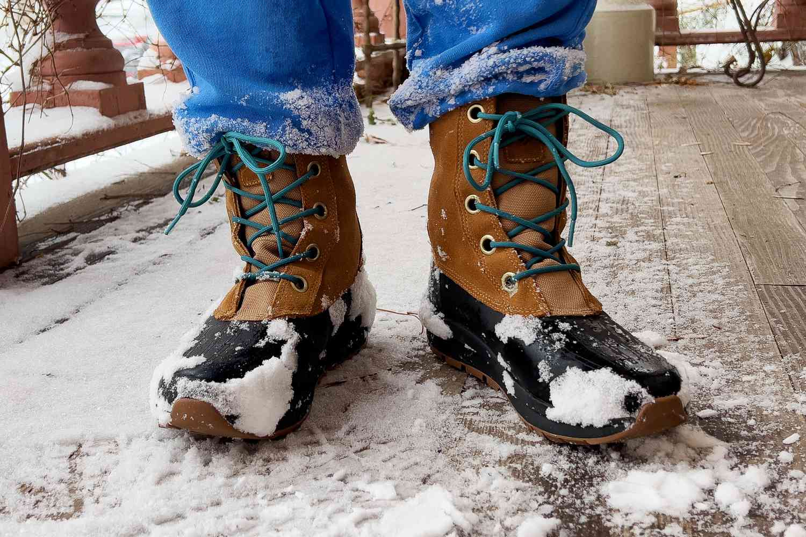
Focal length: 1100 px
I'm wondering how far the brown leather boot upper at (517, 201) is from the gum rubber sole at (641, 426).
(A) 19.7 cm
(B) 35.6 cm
A
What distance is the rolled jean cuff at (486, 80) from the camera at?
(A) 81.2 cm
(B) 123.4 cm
A
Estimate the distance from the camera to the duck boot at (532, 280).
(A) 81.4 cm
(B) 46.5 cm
A
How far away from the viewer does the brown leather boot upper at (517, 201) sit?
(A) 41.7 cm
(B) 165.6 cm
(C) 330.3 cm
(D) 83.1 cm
D
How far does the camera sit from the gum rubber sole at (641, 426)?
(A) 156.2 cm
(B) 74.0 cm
B
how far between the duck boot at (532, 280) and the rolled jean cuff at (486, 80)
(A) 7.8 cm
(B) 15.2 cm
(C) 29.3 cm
B
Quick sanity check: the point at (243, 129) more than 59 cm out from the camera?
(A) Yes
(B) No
A
